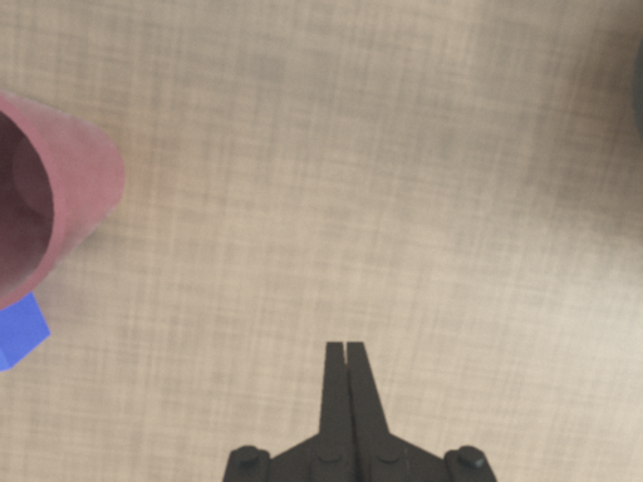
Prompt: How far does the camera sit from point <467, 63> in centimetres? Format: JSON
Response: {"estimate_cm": 20.3}

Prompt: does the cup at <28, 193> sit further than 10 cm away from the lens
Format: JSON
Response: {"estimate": true}

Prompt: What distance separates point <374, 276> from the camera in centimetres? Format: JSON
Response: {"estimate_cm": 22.2}

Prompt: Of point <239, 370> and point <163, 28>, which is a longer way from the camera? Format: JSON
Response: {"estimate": "point <239, 370>"}

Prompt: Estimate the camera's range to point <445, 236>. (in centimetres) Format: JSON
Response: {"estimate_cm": 21.9}

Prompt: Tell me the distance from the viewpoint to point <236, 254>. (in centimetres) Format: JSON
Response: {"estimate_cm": 21.6}

